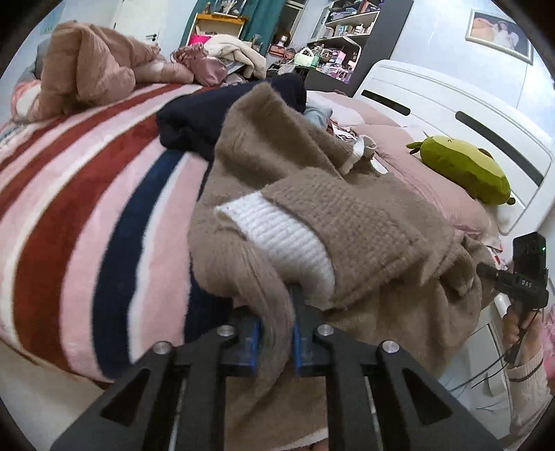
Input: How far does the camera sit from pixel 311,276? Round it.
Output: around 11 centimetres
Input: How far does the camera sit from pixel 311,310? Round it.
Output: around 9 centimetres
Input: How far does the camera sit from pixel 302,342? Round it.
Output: around 7 centimetres
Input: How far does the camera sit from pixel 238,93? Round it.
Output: around 29 centimetres
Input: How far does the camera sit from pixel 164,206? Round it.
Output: around 18 centimetres
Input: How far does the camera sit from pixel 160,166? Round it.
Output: around 23 centimetres
